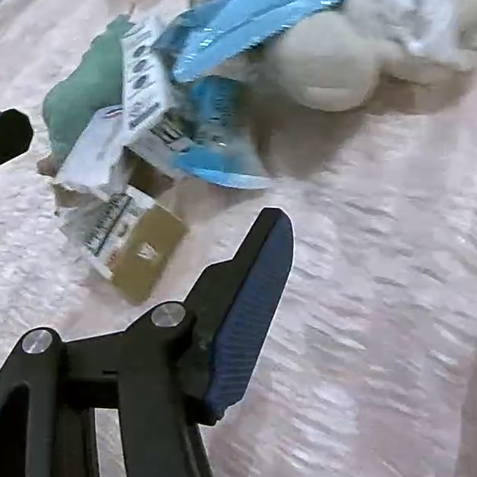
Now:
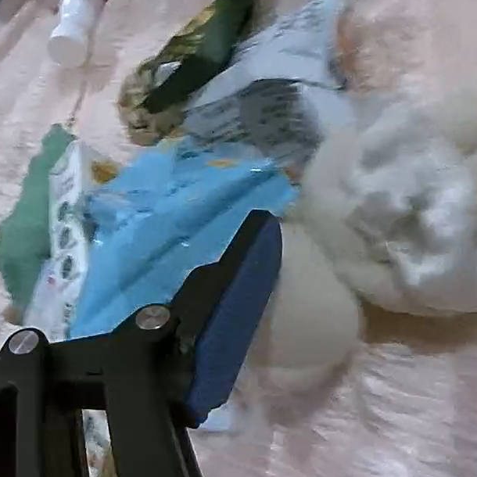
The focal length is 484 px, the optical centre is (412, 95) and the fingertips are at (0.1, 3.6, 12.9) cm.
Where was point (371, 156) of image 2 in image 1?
out of view
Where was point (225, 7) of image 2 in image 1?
out of view
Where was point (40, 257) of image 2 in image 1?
[92, 108]
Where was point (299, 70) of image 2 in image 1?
out of view
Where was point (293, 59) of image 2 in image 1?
out of view
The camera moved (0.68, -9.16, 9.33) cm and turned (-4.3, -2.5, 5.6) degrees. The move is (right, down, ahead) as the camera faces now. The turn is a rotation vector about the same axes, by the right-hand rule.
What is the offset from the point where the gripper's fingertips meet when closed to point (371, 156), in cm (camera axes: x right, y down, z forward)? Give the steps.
Same point in image 1: out of view, so can't triangulate
Estimated depth: about 14.0 cm
Right of the camera = (x - centre x) * depth / focal length = (371 - 412) * 14.0 / 484 = -1.2 cm
Down from the camera = (y - centre y) * depth / focal length = (156 - 95) * 14.0 / 484 = 1.8 cm
Offset = (right, down, depth) - fingertips = (-1.2, 1.8, 14.0) - (0.1, 3.6, 12.9) = (-1.3, -1.8, 1.1) cm
If I closed now, would that point be between the fingertips? no
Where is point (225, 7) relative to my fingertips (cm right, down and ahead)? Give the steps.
Same point in image 1: out of view, so can't triangulate
Estimated depth: about 23.5 cm
Right of the camera: about -9.7 cm
Down from the camera: about -4.6 cm
Offset = (right, down, depth) - fingertips = (-9.7, -4.6, 23.5) - (0.1, 3.6, 12.9) = (-9.8, -8.2, 10.6) cm
If I closed now, would that point be between the fingertips? no
